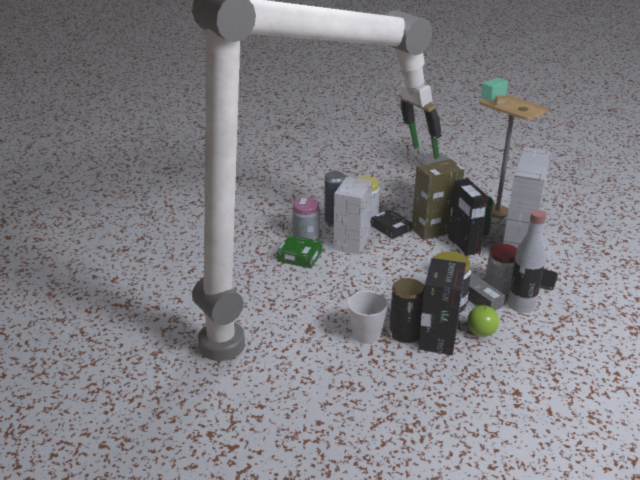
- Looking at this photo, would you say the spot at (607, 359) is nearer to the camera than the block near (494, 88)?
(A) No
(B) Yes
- (B) Yes
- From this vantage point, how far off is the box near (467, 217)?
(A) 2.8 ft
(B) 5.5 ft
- (B) 5.5 ft
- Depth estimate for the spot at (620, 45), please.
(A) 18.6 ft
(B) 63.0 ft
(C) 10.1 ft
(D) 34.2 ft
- (C) 10.1 ft
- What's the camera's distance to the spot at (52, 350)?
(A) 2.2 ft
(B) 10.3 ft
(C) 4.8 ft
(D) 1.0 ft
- (C) 4.8 ft
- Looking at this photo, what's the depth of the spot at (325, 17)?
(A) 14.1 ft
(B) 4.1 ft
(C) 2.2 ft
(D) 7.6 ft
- (B) 4.1 ft
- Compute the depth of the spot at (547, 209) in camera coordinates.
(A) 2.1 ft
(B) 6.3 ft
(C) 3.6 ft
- (B) 6.3 ft
